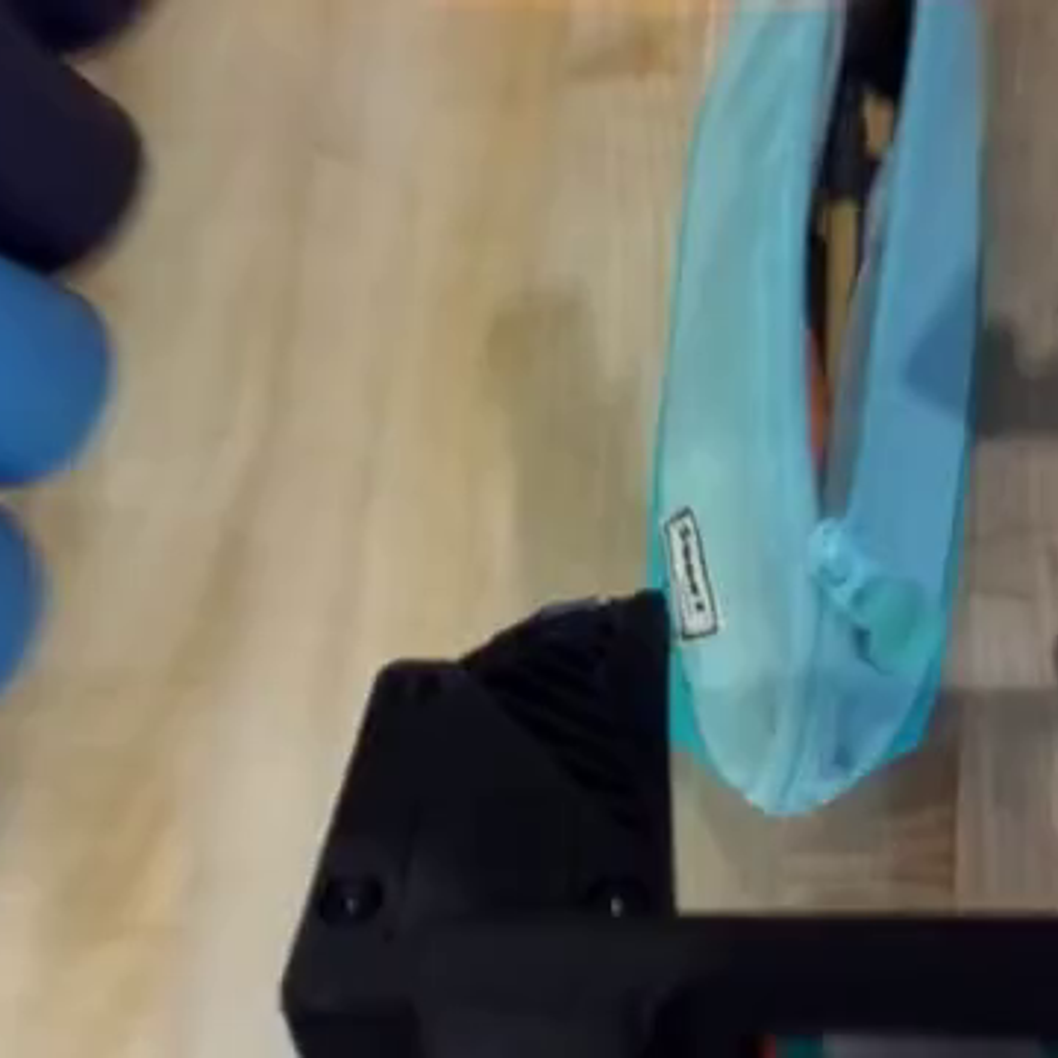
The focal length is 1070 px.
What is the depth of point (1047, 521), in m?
0.303
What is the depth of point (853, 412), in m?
0.220
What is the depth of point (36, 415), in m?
0.342
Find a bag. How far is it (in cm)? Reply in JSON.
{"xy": [815, 442], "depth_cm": 22.4}
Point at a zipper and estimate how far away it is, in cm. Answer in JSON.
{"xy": [836, 551], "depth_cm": 21.1}
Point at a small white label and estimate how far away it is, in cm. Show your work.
Location: (692, 574)
Edges: (679, 513), (699, 635)
Apparent size = sqrt((699 - 679)^2 + (635 - 513)^2) = 124 px
Real size: about 3.1 cm
Distance from the camera = focal length * real size / apparent size = 1070 * 3.1 / 124 = 26.8 cm
